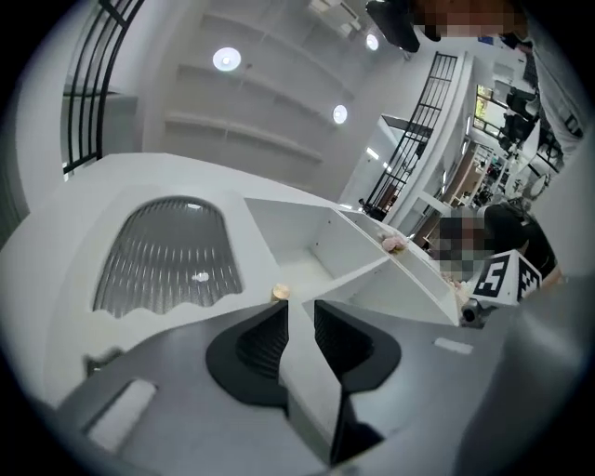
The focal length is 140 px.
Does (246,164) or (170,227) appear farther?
(246,164)

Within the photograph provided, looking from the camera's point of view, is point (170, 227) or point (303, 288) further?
point (303, 288)

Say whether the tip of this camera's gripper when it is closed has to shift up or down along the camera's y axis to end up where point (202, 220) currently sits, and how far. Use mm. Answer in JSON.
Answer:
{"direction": "up", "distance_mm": 80}

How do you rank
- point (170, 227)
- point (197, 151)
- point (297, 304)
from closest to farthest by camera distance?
point (297, 304) → point (170, 227) → point (197, 151)

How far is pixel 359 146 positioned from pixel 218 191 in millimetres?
5267

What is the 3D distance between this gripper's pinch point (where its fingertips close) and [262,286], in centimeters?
7.2

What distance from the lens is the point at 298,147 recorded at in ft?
12.740

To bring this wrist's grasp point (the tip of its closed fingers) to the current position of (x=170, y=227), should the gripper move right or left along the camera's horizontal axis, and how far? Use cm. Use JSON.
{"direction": "left", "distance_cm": 21.5}

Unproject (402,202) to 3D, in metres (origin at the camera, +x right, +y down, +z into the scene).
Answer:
(2.723, -0.889, 3.170)

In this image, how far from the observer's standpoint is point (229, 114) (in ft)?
8.485

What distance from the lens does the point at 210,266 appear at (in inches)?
6.23

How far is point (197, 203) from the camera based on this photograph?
0.820 ft

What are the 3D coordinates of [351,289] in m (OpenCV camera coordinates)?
(0.142, 0.144, 0.349)

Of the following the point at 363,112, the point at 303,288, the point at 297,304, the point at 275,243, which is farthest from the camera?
the point at 363,112

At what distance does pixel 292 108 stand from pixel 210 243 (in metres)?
4.427

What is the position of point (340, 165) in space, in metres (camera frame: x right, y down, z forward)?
(1.481, -2.510, 4.552)

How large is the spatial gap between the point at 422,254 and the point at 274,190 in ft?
6.701

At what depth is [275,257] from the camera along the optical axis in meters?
0.560

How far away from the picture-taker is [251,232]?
23.7 centimetres

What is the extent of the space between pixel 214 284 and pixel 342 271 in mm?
505

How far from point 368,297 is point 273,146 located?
4.330 meters

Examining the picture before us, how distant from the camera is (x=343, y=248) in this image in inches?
21.67

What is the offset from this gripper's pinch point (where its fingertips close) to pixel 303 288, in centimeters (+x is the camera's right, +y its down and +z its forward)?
(0.9, 13.7, 37.5)

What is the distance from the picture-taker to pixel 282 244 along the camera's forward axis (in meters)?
0.569

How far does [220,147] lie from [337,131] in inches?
134.92

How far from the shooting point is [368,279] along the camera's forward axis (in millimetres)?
413

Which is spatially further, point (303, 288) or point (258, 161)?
point (258, 161)
